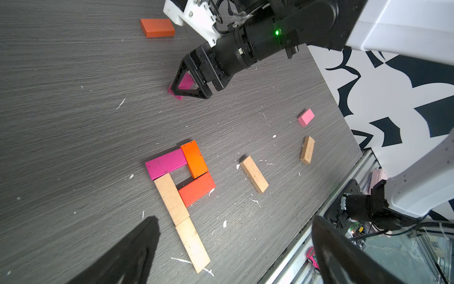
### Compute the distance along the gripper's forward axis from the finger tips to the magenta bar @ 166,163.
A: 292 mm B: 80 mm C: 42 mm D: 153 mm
D

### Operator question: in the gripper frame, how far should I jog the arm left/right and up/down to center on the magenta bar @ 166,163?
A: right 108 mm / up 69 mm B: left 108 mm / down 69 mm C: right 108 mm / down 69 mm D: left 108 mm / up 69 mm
B

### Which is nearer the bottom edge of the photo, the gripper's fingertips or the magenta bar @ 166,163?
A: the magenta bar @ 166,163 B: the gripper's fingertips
B

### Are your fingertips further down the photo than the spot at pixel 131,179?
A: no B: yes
B

